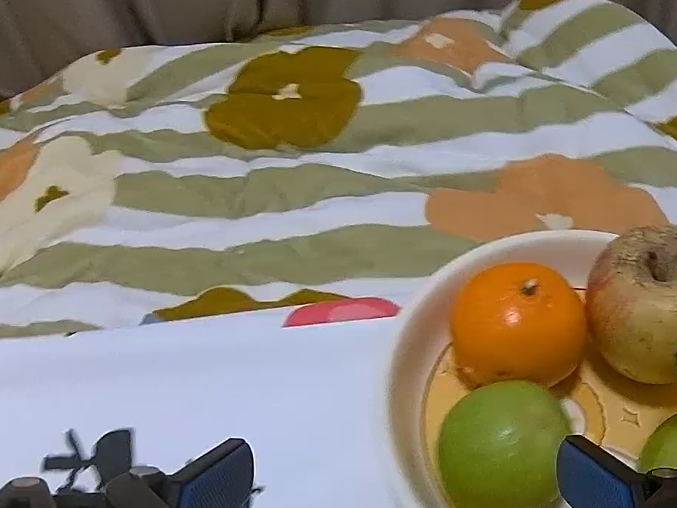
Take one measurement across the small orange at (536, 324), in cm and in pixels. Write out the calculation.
Physical size: about 5.9 cm
Edge pixels: (449, 323), (585, 325)
Size in pixels = sqrt((585 - 449)^2 + (325 - 323)^2) = 136 px
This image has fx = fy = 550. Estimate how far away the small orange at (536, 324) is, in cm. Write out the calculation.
Depth = focal length * physical size / size in pixels = 550 * 5.9 / 136 = 23.9 cm
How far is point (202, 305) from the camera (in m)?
0.562
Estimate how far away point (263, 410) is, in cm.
25.2
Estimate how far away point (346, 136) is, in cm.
71.2
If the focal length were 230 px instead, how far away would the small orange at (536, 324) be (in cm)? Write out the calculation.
Depth = focal length * physical size / size in pixels = 230 * 5.9 / 136 = 10.0 cm
